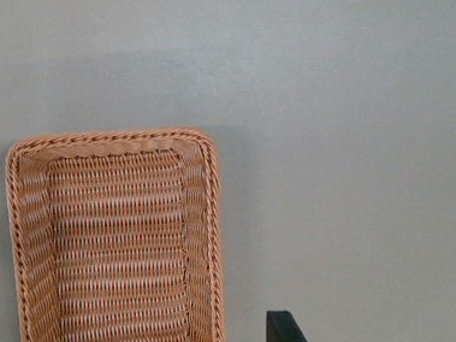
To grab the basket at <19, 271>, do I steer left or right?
left

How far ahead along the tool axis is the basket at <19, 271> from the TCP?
about 0.379 m

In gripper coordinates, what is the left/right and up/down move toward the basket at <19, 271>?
left by 0.153 m and down by 0.128 m

